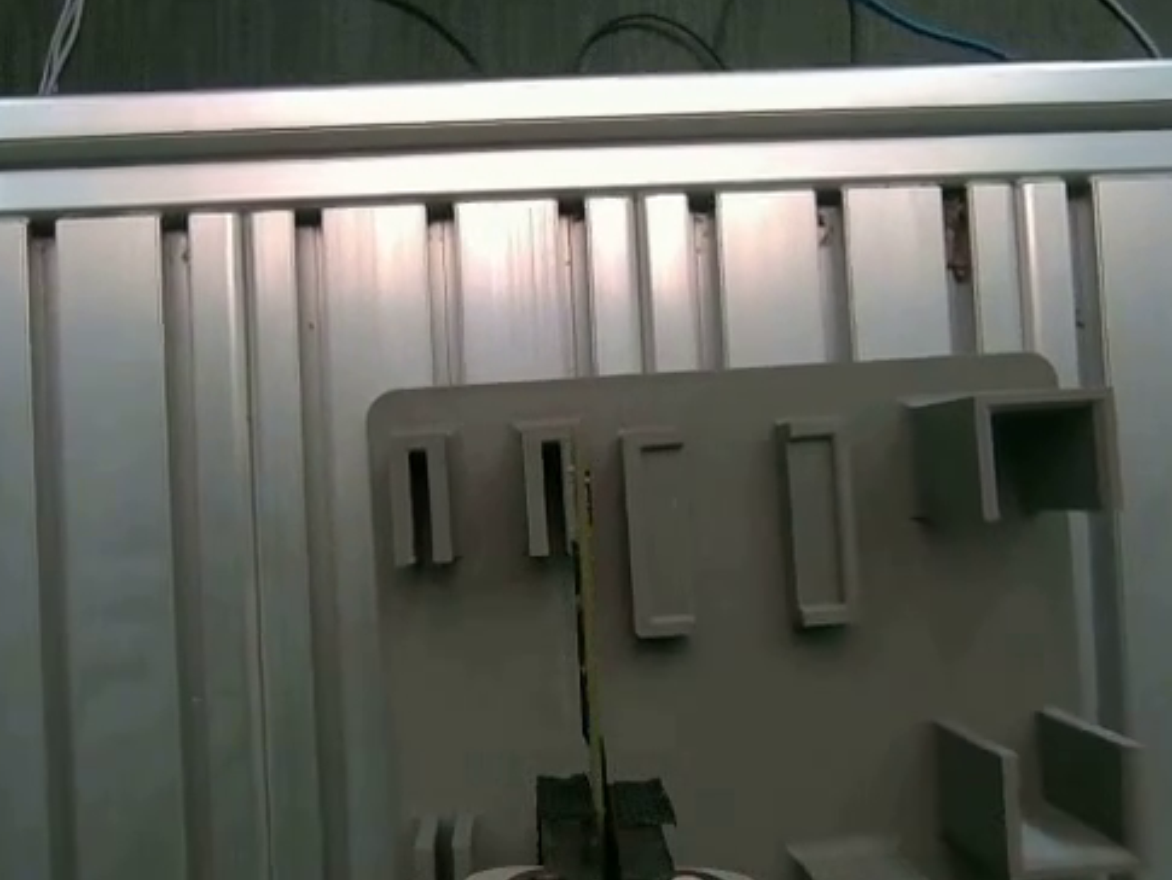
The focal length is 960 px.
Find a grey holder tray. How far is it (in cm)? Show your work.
Position in the image: (834, 658)
Endpoints: (386, 678), (1074, 640)
Size in pixels = sqrt((1074 - 386)^2 + (678 - 640)^2) = 689 px
Actual size ≈ 20.4 cm
Distance = focal length * actual size / size in pixels = 960 * 20.4 / 689 = 28.4 cm
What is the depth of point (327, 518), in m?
0.29
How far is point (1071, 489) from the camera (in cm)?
26.0
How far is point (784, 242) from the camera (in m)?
0.29
